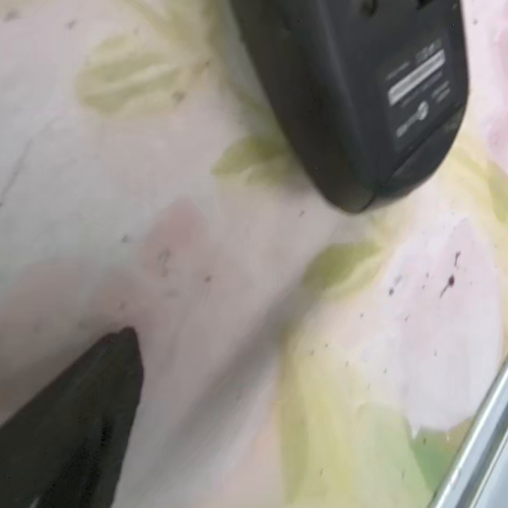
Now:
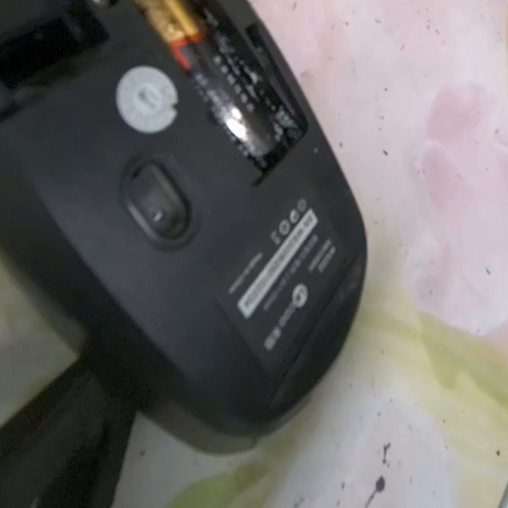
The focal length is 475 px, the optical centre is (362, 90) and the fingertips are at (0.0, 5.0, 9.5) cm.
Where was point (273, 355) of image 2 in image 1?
[399, 142]
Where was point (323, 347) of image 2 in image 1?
[427, 159]
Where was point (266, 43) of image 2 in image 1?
out of view
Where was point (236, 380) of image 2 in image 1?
[375, 144]
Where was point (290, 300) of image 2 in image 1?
[416, 110]
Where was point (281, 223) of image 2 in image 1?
[423, 49]
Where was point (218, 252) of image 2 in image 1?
[386, 42]
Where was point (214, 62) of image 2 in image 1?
out of view
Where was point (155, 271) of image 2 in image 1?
[353, 30]
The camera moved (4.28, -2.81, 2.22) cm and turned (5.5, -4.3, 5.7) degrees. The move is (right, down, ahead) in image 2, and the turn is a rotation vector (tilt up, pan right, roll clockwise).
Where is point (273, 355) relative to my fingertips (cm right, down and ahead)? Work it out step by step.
In image 1: (399, 142)
Lens distortion: small
With the camera's turn undone = (399, 142) rotated by (-5.5, 4.3, -5.7) degrees = (443, 184)
Disparity in y = 184 - 355 = -171 px
Pixels from centre = 184 - 90 = 94 px
Depth = (focal length * move down - pixels from centre * move ahead) / disparity = (475 * (-2.81) - 94 * 2.22) / (-171) = (-1334.75 - 208.68) / (-171) = -1543.43 / (-171) = 9.0 cm
Right of the camera ~ -1.7 cm
Down from the camera ~ 4.7 cm
Offset = (right, down, depth) - fingertips = (-1.7, 4.7, 9.0) - (0.0, 5.0, 9.5) = (-1.7, -0.3, -0.5) cm
Between the fingers? yes
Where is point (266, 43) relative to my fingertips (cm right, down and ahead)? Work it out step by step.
In image 1: out of view, so can't triangulate
Depth ~ 9.8 cm
Right of the camera = (x - centre x) * depth / focal length = (266 - 362) * 9.8 / 475 = -2.0 cm
Down from the camera = (y - centre y) * depth / focal length = (43 - 90) * 9.8 / 475 = -1.0 cm
Offset = (right, down, depth) - fingertips = (-2.0, -1.0, 9.8) - (0.0, 5.0, 9.5) = (-2.0, -6.0, 0.3) cm
Between the fingers? no
